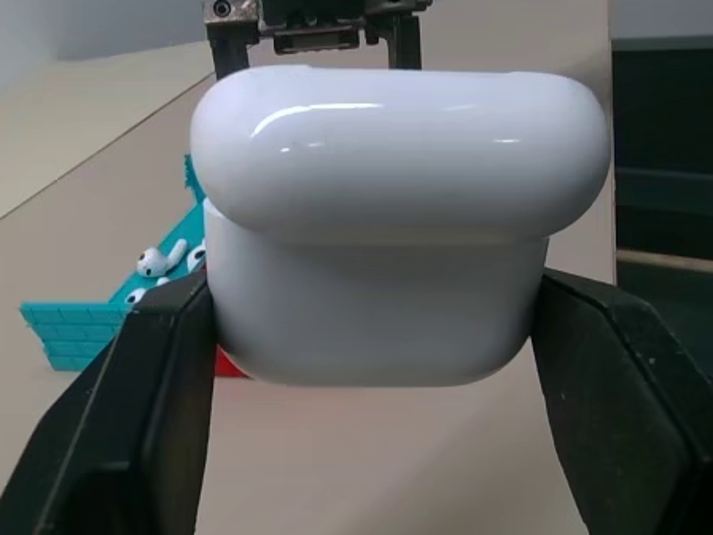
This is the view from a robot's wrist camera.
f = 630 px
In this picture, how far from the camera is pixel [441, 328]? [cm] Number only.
8.9
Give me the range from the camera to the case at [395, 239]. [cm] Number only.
7.5
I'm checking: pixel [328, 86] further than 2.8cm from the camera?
yes
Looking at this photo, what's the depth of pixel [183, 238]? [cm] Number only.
31.7
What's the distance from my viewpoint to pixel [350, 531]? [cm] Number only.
16.2
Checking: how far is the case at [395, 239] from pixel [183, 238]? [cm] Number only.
25.9
